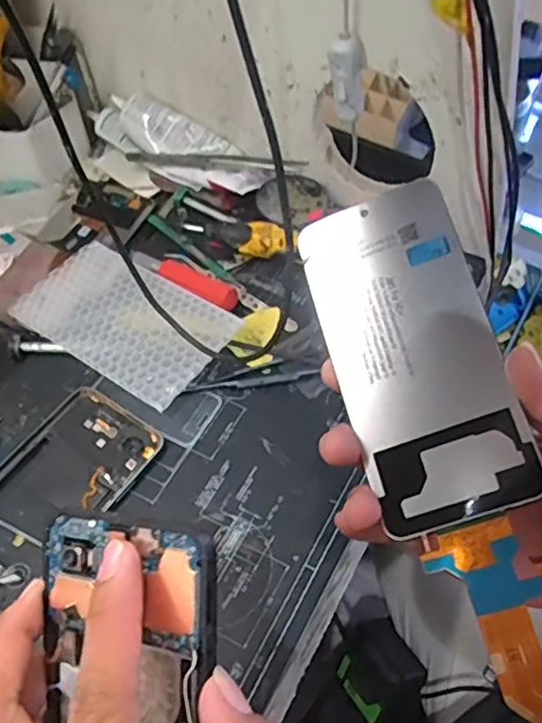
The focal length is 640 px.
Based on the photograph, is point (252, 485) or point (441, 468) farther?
point (252, 485)

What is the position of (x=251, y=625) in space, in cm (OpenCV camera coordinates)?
(-1.1, 16.0, 37.1)

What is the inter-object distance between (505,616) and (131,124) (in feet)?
1.626

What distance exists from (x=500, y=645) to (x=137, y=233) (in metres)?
0.430

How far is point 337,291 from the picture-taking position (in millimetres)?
308

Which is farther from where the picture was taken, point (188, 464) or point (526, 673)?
point (188, 464)

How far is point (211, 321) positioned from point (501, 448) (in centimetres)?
25.5

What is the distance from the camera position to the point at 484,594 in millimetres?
247

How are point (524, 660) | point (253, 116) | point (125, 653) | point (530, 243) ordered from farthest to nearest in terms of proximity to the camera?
point (530, 243) → point (253, 116) → point (524, 660) → point (125, 653)

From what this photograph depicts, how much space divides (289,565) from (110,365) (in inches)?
7.36

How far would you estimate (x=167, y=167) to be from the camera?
1.896 ft

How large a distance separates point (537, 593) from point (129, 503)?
0.266m

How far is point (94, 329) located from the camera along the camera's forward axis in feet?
1.568

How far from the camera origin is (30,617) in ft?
0.772

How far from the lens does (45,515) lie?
0.417 m

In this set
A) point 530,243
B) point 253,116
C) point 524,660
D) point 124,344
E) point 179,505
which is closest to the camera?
point 524,660

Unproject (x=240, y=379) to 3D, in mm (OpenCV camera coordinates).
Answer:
(-21, 16, 470)

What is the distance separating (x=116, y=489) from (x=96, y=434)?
4.3cm

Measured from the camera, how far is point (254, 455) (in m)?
0.436

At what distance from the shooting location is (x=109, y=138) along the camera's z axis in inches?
23.79

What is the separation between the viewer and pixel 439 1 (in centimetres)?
36.3

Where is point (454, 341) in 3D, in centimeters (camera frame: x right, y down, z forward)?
(8.3, -0.7, 28.1)
